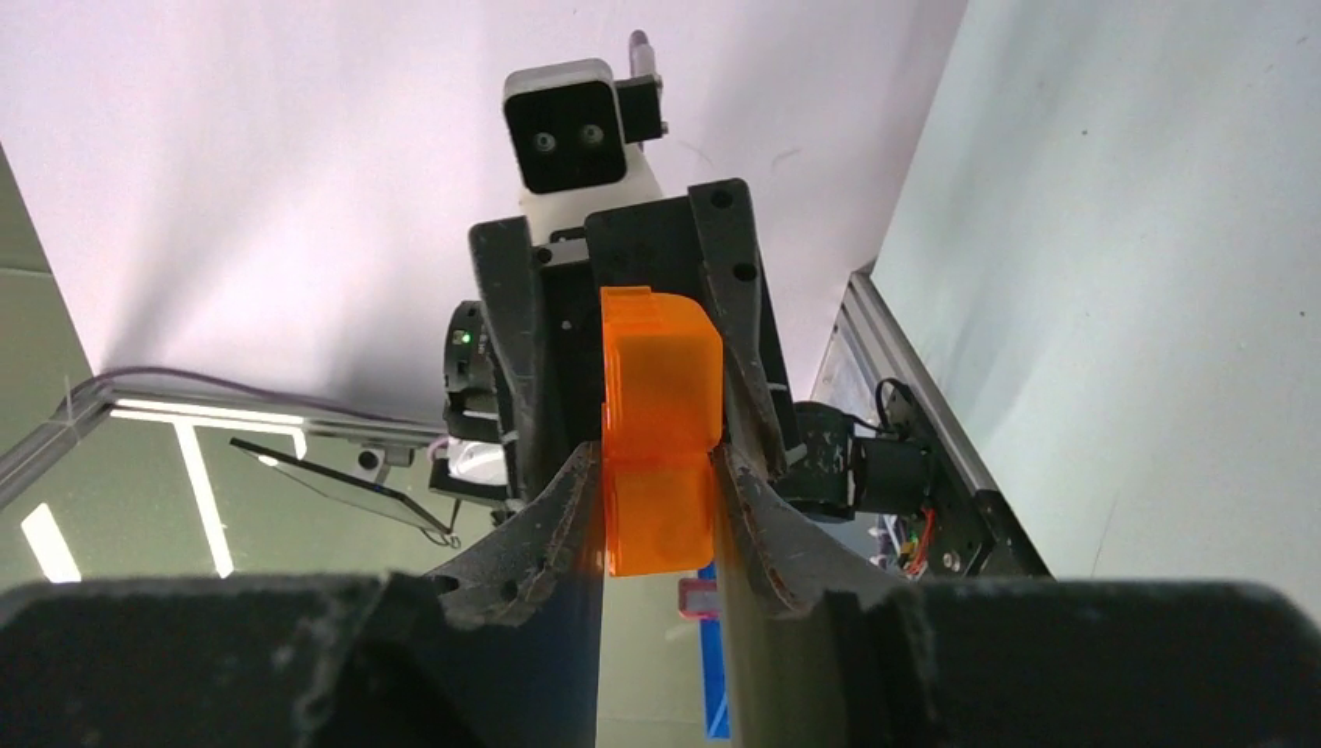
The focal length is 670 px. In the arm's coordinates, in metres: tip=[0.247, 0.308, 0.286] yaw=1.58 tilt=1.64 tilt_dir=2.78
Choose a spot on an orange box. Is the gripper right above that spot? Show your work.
Orange box: at (662, 412)
Spot straight below the gripper: right of the picture
Error right in the picture ≈ 0.020 m, after correcting for the viewing angle (in raw pixels, the point is left of the landing spot)
Error up in the picture ≈ -0.015 m
Picture right, in the arm's axes = (cos(yaw), sin(yaw)) = (cos(1.58), sin(1.58)) = (-0.009, 1.000)
Picture up, in the arm's axes = (-sin(yaw), cos(yaw)) = (-1.000, -0.009)
Move = error right * picture right + error up * picture up = 0.020 * (-0.009, 1.000) + (-0.015) * (-1.000, -0.009) = (0.015, 0.020) m
New position = tip + move = (0.247, 0.308) + (0.015, 0.020) = (0.262, 0.328) m
Distance to move = sqrt(0.015^2 + 0.020^2) = 0.025 m
Lined up (within 0.02 m)? 0.025 >= 0.02, so no
